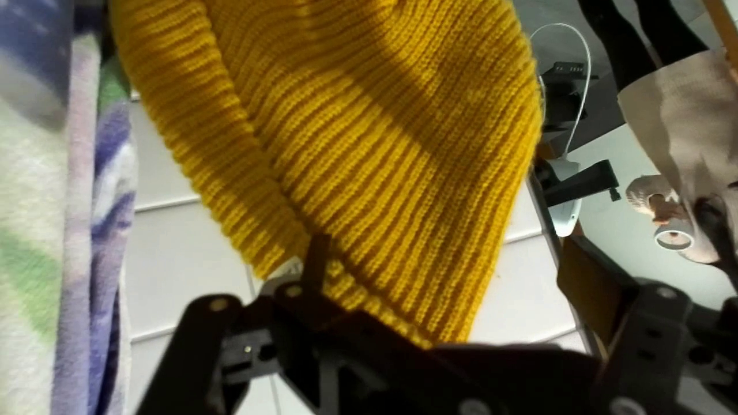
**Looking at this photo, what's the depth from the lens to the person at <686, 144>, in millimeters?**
1316 mm.

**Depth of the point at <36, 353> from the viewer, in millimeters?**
142 mm.

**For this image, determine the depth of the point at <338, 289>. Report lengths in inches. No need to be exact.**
6 in.

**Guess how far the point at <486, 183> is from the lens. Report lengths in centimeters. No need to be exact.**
19 cm.

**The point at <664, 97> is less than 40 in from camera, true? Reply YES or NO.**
NO.

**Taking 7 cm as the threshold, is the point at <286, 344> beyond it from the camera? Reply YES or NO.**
YES.

